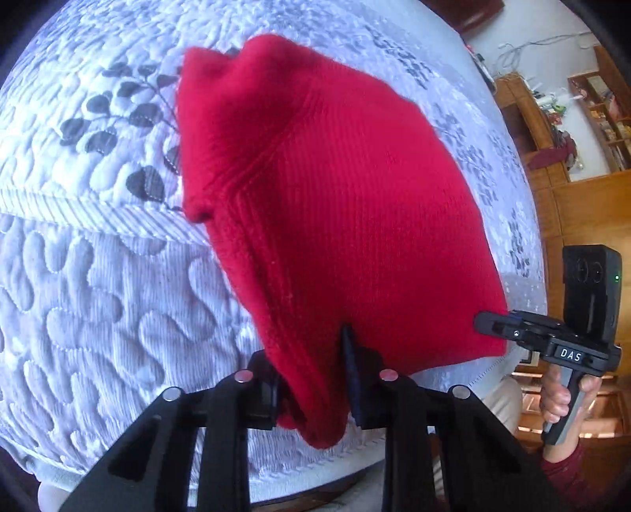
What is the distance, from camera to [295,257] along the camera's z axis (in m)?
0.111

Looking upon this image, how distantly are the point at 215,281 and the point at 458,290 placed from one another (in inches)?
6.67

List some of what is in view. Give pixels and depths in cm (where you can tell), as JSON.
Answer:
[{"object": "red ribbed knit garment", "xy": [335, 205], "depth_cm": 13.0}, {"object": "white quilted bedspread", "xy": [99, 284]}]

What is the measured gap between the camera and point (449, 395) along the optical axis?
65 millimetres

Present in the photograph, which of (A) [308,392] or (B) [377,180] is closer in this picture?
(A) [308,392]

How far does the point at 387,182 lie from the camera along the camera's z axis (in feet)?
0.493

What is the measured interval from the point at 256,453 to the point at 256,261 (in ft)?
0.369

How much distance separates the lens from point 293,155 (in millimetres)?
122

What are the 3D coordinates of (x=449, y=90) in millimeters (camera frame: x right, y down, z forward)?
(316, -417, 387)

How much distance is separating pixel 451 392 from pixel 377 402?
0.027 m

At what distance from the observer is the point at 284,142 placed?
4.75 inches

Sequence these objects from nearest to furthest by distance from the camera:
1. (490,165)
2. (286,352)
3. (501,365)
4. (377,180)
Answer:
1. (286,352)
2. (377,180)
3. (501,365)
4. (490,165)

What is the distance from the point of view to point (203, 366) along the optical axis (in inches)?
3.97

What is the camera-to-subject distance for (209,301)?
0.109 meters

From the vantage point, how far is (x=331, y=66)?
0.542ft

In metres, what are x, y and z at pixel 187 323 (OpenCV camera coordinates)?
(-0.060, 0.027, 0.101)

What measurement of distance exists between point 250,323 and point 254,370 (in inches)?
1.53

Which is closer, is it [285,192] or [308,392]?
[308,392]
